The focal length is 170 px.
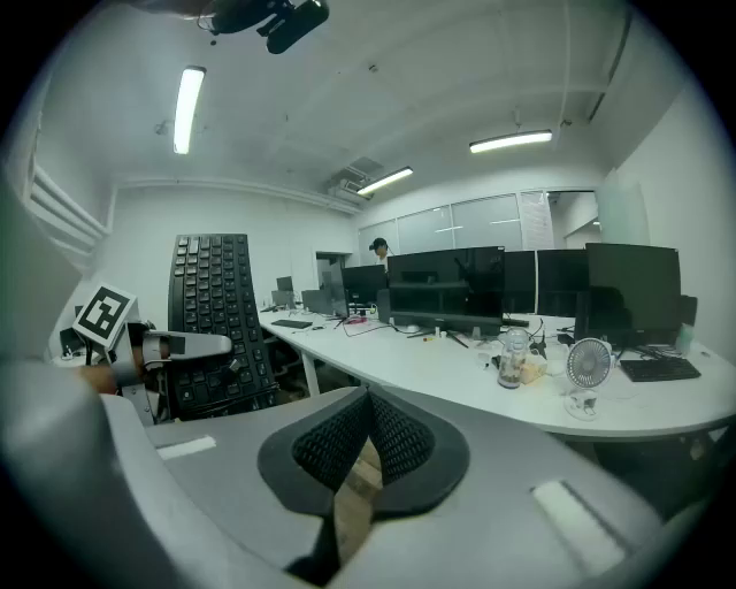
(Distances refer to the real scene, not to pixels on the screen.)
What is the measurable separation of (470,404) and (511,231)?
330.4 centimetres

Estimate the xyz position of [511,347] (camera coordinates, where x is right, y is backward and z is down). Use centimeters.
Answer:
(43.1, -43.0, 15.1)

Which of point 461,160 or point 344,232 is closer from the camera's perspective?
point 461,160

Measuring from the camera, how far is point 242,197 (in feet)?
8.380

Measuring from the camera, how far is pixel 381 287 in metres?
1.762

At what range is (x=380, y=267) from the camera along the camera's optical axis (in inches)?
68.67

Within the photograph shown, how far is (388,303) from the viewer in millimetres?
1237

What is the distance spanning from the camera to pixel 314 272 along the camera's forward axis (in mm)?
3885

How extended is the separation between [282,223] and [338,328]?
3.086 meters

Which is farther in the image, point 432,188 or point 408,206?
point 408,206

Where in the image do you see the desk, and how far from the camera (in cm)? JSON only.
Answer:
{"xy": [483, 387], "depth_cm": 46.8}

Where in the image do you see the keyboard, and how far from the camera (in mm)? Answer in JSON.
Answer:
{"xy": [215, 318], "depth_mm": 191}

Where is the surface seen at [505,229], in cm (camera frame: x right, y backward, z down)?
(239.6, -247.6, -120.7)

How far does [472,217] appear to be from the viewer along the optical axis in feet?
9.216

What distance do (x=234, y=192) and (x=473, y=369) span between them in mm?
4075

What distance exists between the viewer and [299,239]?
3564 millimetres

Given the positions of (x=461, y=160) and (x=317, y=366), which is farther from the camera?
(x=461, y=160)

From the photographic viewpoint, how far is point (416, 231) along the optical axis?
355.8 centimetres

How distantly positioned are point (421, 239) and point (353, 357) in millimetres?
3343
